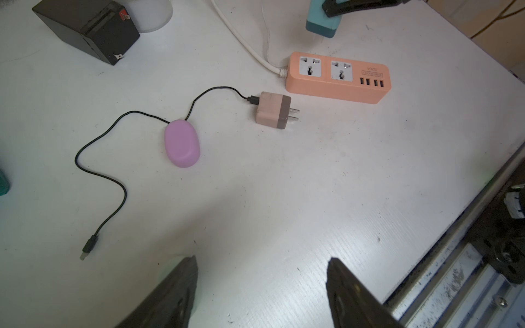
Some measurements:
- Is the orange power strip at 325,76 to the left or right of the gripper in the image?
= right
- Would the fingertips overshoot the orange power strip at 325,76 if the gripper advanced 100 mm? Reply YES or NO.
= NO.
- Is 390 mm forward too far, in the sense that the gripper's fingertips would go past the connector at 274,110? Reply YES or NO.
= YES.
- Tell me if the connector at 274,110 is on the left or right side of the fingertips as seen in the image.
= right
